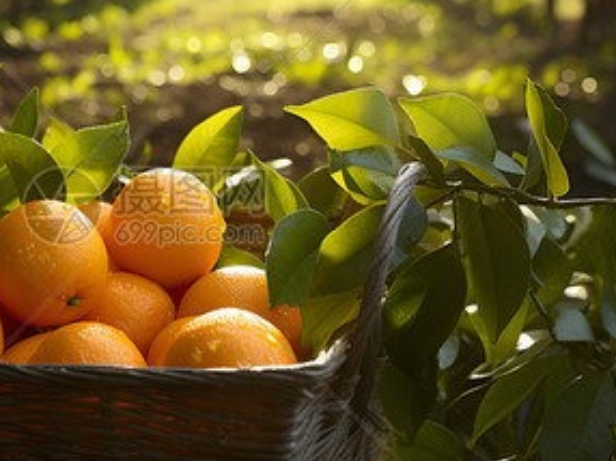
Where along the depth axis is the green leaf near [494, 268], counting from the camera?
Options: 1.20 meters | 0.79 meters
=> 0.79 meters
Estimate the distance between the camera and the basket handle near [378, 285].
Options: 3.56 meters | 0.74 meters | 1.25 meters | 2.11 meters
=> 0.74 meters
